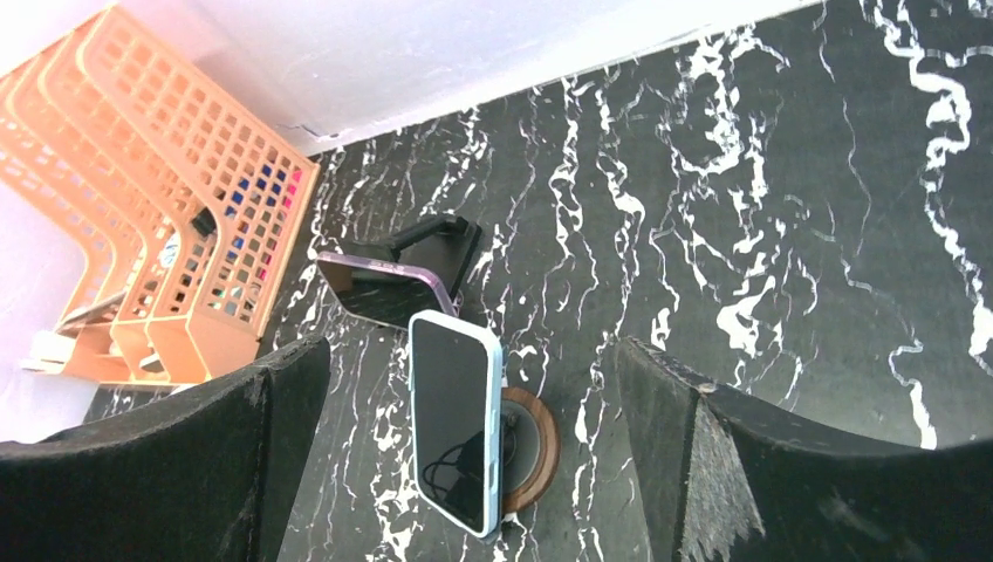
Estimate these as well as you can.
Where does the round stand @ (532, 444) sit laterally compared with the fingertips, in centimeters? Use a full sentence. Compared with the fingertips, the round stand @ (532, 444) sits off to the side by 3.4 cm right.
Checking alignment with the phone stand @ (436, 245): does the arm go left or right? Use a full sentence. With respect to the fingers, the phone stand @ (436, 245) is located on the left.
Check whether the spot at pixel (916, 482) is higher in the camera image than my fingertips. No.
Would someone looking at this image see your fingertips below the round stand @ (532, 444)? No.
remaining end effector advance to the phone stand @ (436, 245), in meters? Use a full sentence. Measured along the approach axis, the fingertips are short of the phone stand @ (436, 245) by 0.281 m.
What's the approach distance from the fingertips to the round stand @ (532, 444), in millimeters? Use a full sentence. Along the tool axis, the round stand @ (532, 444) sits beyond the tool tip by 67 mm.
